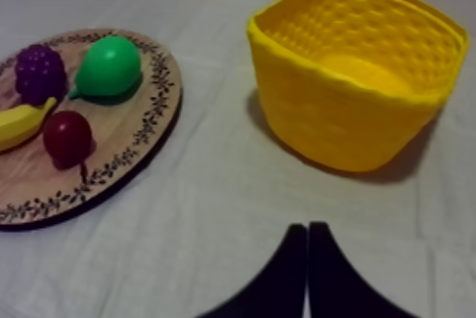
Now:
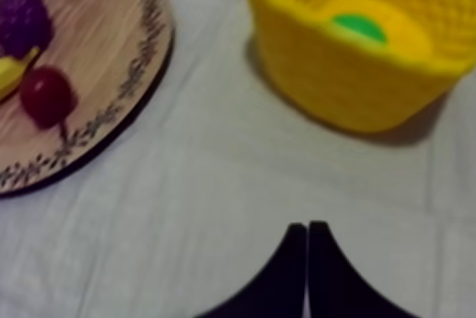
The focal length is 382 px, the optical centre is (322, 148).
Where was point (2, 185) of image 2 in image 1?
[21, 217]
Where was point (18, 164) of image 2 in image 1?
[37, 200]
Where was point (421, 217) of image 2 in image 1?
[414, 242]
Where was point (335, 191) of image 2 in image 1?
[333, 223]
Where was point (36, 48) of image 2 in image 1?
[53, 99]
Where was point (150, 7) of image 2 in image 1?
[158, 67]
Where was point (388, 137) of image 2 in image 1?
[378, 176]
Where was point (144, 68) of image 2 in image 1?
[156, 119]
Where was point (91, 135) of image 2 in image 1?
[109, 175]
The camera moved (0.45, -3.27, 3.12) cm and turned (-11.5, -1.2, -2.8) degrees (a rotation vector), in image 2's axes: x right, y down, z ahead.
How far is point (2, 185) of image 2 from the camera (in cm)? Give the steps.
Same point in image 1: (21, 217)
Lens distortion: too large to triangulate
Depth ≈ 21.5 cm
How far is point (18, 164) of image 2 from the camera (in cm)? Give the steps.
Same point in image 1: (37, 200)
Lens distortion: too large to triangulate
Depth ≈ 22.8 cm
